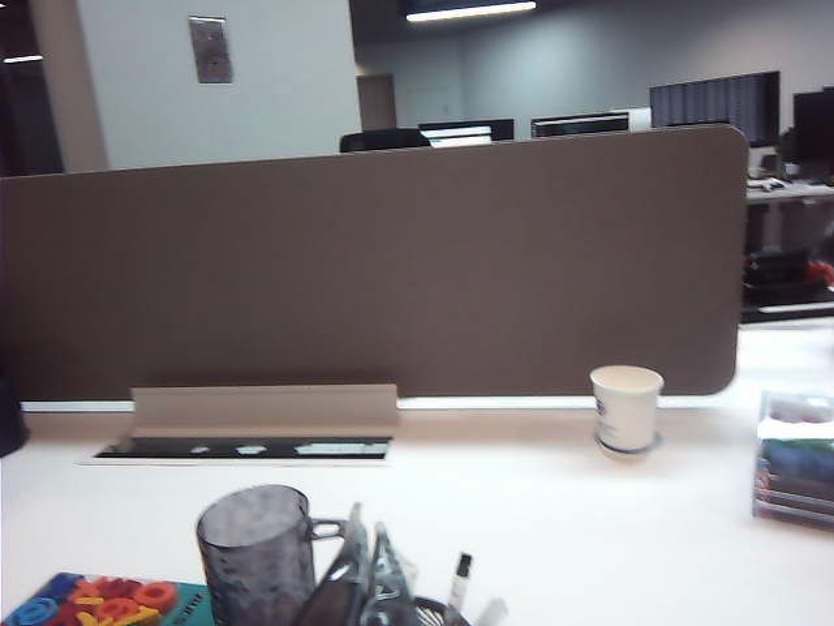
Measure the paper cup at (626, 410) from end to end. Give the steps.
Real size ≈ 9.5 cm
Edges: (626, 365), (626, 451)
Apparent size = 451 - 365 = 86 px
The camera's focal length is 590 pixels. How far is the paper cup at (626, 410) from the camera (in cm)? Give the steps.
Distance from the camera = focal length × real size / apparent size = 590 × 9.5 / 86 = 65.2 cm
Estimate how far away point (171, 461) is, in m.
0.720
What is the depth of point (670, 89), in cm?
371.0
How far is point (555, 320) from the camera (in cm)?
73.8
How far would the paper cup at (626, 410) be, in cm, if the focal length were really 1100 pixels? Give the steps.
Distance from the camera = focal length × real size / apparent size = 1100 × 9.5 / 86 = 121.5 cm
